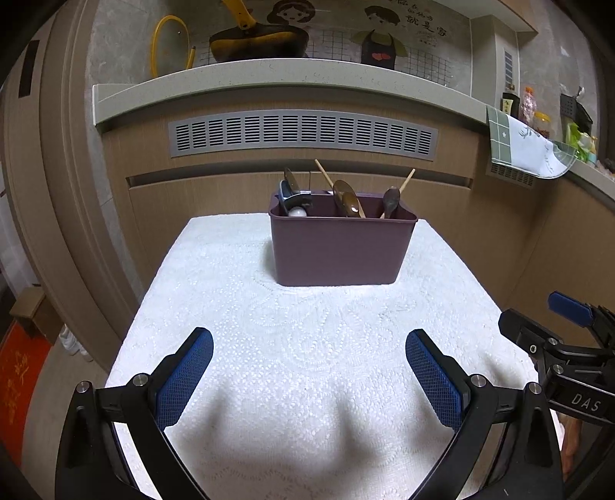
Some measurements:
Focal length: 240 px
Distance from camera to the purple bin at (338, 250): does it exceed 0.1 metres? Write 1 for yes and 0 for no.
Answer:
1
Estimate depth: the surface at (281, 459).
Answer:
0.143 metres
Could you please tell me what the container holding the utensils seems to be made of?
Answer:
It seems to be made of plastic.
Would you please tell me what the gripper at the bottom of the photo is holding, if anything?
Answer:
Nothing; its jaws are empty.
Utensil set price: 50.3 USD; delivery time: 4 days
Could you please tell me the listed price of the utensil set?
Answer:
50.3 USD
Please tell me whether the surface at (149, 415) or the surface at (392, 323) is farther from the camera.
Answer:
the surface at (392, 323)
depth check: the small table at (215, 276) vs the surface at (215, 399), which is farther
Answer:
the small table at (215, 276)
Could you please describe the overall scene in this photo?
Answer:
The photo shows what looks like a kitchen, with a white-covered table in the middle and a purple container of utensils standing on it. Behind it are wood-toned cabinets with a grey vent and a pale countertop, with a pan and various bottles on top. Black gripper jaws with blue pads reach in from the bottom, and part of another similar device is visible on the right.
